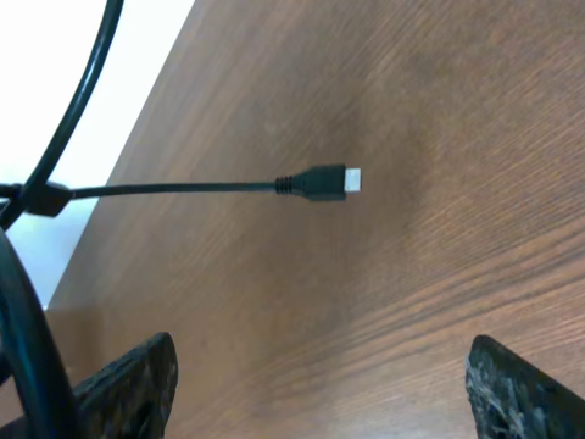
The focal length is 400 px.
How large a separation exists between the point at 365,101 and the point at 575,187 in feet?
0.488

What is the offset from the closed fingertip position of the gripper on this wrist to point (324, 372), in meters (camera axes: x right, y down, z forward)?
(0.021, 0.095, 0.239)

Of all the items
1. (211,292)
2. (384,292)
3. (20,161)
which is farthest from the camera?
(20,161)

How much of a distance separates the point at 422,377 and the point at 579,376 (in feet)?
0.316

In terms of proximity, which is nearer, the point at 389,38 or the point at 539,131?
the point at 539,131

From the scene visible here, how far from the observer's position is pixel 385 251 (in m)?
0.281

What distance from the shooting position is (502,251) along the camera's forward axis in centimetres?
22.1

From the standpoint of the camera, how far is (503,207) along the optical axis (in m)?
0.219

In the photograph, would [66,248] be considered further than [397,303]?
Yes

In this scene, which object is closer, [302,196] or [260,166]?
[302,196]

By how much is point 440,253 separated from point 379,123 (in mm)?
100

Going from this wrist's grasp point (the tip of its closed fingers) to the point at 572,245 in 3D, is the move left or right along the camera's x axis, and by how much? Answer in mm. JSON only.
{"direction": "right", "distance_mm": 139}

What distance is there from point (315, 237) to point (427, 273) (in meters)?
0.105

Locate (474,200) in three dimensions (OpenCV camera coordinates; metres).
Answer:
(0.111, -0.011, 0.232)

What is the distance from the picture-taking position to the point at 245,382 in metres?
0.419

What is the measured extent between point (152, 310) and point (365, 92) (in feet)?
1.445

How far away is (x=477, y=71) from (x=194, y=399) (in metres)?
0.475

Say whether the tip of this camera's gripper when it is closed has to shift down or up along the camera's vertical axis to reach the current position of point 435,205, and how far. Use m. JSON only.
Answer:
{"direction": "up", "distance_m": 0.044}

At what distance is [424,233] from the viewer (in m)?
0.257

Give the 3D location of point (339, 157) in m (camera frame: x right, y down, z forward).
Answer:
(0.037, -0.048, 0.306)

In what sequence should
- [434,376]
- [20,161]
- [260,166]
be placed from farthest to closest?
[20,161] > [260,166] > [434,376]

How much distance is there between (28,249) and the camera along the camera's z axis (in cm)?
76.3

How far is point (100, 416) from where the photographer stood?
0.217ft

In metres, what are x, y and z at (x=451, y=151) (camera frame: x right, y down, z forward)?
(0.100, -0.042, 0.240)

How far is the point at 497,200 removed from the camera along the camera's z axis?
221mm

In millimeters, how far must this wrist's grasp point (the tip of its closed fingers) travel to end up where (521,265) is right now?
172

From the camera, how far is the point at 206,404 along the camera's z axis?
0.481 m
